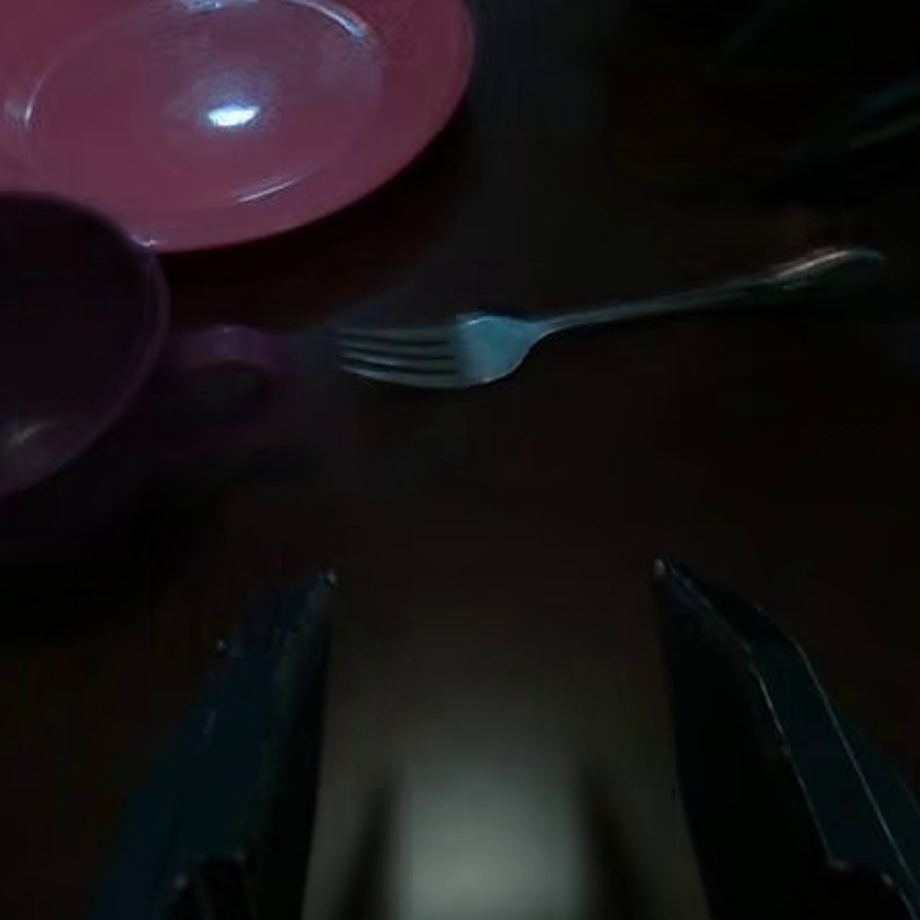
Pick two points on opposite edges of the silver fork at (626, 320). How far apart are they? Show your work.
True span ≈ 17.1 cm
Edge pixels: (343, 367), (876, 280)
Span in pixels = √((876 − 343)² + (367 − 280)²) = 540 px
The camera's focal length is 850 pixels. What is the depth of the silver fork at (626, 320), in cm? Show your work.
Distance from the camera = focal length × true span ÷ span in pixels = 850 × 17.1 ÷ 540 = 26.9 cm
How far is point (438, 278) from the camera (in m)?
0.282
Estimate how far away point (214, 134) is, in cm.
32.9
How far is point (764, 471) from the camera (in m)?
0.239
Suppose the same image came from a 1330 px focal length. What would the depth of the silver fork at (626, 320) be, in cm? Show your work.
Distance from the camera = focal length × true span ÷ span in pixels = 1330 × 17.1 ÷ 540 = 42.1 cm
